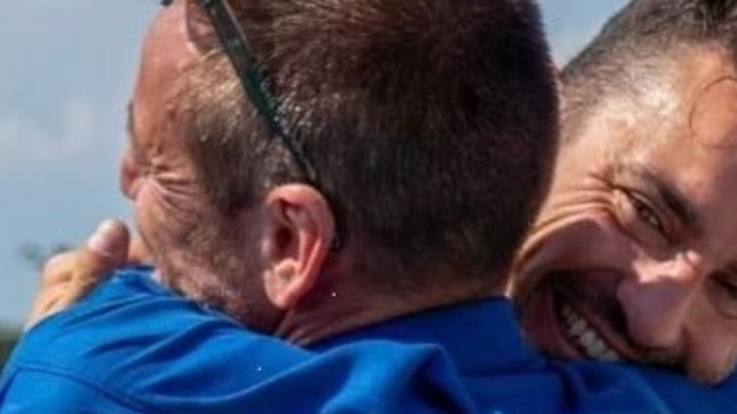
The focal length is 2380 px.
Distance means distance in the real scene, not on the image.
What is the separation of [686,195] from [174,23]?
452 millimetres

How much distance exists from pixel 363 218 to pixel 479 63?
125 millimetres

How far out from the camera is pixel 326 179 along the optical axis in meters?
1.52

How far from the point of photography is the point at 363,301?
5.17 feet

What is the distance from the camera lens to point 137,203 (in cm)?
167

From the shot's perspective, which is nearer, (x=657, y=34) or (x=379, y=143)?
(x=379, y=143)

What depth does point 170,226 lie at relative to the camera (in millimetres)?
1629

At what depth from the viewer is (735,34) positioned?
6.14 ft

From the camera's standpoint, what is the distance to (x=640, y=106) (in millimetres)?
1935

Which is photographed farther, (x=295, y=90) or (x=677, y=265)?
(x=677, y=265)

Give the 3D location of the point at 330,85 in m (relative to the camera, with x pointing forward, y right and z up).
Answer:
(1.50, -0.02, 0.08)

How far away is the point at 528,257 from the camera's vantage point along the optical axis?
1.84 m

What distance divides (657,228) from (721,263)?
0.18ft

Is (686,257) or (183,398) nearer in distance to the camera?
(183,398)

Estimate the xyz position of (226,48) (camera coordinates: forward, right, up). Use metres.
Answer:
(1.54, -0.09, 0.10)

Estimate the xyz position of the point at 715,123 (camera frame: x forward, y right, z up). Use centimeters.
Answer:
(183, 27, 6)

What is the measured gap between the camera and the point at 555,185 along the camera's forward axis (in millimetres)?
1890

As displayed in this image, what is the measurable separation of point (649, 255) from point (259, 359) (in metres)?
0.42

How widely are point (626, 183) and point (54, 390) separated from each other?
55 cm

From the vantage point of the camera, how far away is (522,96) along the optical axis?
5.03 feet

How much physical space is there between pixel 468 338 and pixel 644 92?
43 centimetres
